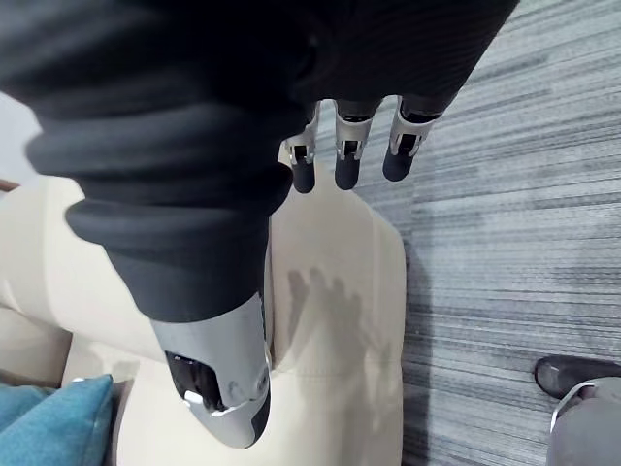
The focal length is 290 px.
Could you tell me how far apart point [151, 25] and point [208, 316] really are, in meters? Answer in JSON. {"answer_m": 0.050}
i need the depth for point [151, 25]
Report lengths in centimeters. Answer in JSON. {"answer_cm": 3.5}
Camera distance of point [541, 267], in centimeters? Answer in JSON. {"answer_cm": 50.9}
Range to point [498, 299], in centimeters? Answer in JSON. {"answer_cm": 53.6}
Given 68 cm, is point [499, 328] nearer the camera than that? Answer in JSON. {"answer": true}
